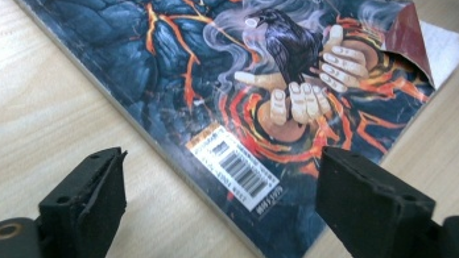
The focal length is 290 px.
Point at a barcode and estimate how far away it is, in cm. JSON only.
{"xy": [236, 169], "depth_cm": 12.3}
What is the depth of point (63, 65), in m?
0.150
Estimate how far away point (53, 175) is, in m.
0.120
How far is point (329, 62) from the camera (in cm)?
16.1
